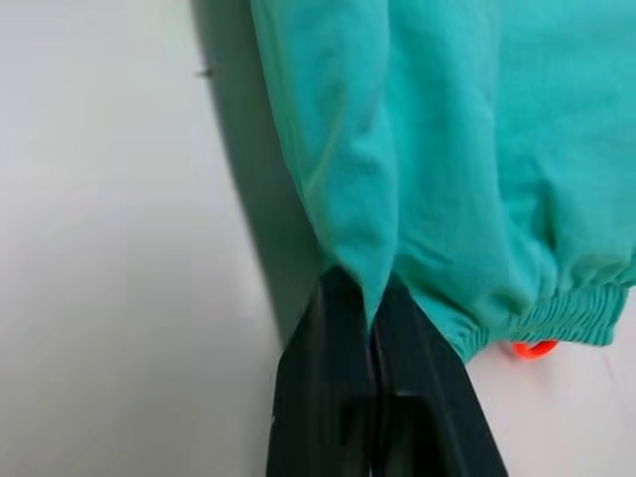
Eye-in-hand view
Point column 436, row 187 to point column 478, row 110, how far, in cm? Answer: 2.0 centimeters
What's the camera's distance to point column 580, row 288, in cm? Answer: 12.4 centimeters
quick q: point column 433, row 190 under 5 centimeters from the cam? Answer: no
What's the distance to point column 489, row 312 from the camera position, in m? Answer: 0.102 meters
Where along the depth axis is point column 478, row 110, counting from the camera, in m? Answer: 0.090 meters
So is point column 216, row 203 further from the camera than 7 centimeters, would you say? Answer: yes
